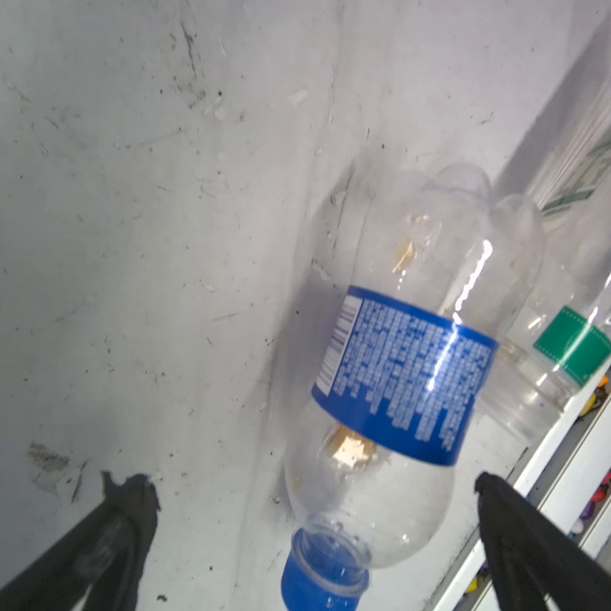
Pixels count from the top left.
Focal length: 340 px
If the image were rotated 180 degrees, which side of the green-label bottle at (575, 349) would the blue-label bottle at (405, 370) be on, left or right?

Right.

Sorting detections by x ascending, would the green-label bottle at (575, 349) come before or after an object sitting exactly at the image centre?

After.

